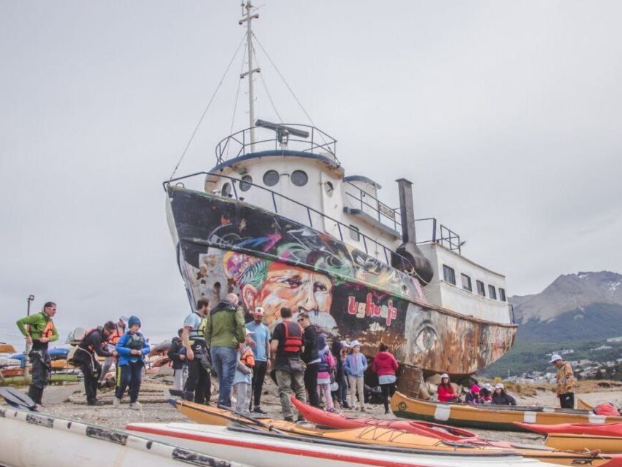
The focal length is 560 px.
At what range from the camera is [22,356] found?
1128 inches

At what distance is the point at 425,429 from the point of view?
5.81m

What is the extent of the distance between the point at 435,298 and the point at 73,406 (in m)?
12.6

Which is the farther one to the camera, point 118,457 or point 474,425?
point 474,425

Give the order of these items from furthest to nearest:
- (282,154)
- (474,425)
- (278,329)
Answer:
(282,154), (474,425), (278,329)

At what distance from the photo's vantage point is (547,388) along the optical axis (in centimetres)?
3535

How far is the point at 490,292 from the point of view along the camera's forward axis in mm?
24525

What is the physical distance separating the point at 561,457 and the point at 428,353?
41.1 feet

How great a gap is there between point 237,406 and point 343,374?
409 cm

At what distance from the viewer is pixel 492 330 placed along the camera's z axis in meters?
23.2

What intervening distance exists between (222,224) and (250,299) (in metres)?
1.86

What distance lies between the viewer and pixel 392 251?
18.0m

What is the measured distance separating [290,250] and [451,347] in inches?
326

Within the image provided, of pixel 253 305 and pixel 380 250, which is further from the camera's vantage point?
pixel 380 250

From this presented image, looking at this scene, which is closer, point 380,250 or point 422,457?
point 422,457

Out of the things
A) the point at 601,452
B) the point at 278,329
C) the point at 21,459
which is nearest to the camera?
the point at 21,459

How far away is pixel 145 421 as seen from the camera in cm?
766

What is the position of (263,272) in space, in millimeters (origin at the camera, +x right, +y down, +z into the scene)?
(-1085, 912, 13123)

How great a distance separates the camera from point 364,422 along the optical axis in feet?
20.7

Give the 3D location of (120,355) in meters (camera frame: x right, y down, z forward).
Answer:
(-2.93, 1.89, 8.90)

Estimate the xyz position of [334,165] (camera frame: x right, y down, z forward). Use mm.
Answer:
(685, -1969, 16369)

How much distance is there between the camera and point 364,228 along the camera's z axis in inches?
723

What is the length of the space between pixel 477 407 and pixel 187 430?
6.70 m
